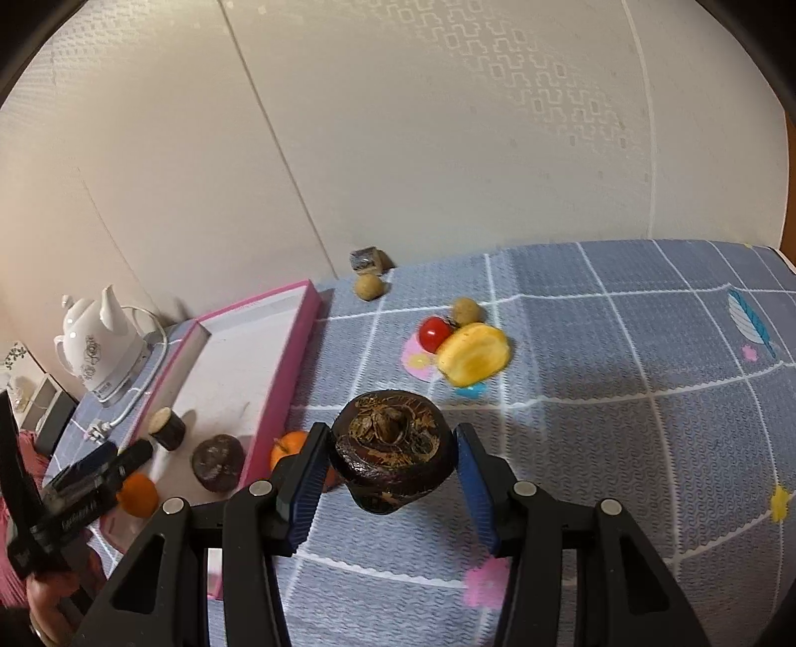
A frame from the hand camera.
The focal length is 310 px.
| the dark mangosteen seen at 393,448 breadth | 0.044 m. |
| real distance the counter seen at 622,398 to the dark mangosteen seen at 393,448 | 0.151 m. |
